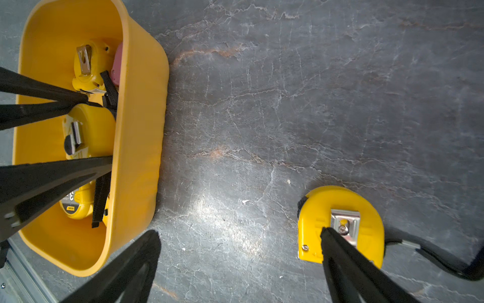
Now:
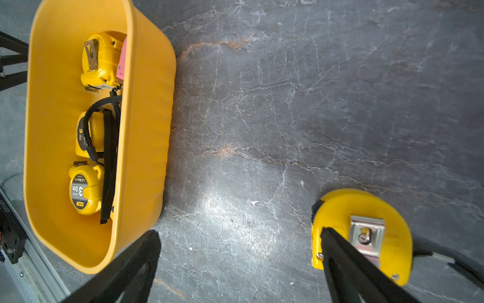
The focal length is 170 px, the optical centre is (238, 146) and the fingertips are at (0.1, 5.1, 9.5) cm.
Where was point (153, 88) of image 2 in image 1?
[146, 93]
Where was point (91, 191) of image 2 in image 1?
[83, 195]
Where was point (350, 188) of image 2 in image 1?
[331, 185]
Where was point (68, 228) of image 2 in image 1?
[58, 233]
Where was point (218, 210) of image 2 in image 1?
[211, 210]
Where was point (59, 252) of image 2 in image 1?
[49, 257]
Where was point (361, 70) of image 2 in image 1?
[338, 79]
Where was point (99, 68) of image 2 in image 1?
[92, 73]
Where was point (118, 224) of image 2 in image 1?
[113, 226]
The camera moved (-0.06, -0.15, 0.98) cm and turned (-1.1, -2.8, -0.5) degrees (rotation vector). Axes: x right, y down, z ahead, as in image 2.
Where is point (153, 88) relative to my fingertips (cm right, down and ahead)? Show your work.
Match in image 1: (146, 93)
Lens distortion: small
With the camera's turn undone = (146, 93) rotated by (1.1, 2.8, 0.5) degrees = (156, 90)
Parallax in x = 156 - 153 = 3 px, too small to triangulate
Depth by eye ≈ 16.3 cm
Right of the camera ≈ -8.2 cm
Down from the camera ≈ -5.2 cm
From the fingertips = (right, down, depth) - fingertips = (-8.2, -5.2, 16.3) - (0.1, 5.1, 9.5) = (-8.3, -10.3, 6.8) cm
Between the fingers? no
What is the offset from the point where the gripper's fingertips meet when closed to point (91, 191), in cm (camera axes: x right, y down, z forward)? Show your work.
Match in image 1: (83, 195)
Lens distortion: small
With the camera's turn undone = (83, 195) rotated by (1.1, 2.8, 0.5) degrees = (98, 188)
Parallax in x = 98 - 91 = 7 px, too small to triangulate
Depth by eye ≈ 20.2 cm
Right of the camera ≈ -17.5 cm
Down from the camera ≈ 5.0 cm
From the fingertips = (right, down, depth) - fingertips = (-17.5, 5.0, 20.2) - (0.1, 5.1, 9.5) = (-17.6, -0.1, 10.7) cm
Between the fingers? no
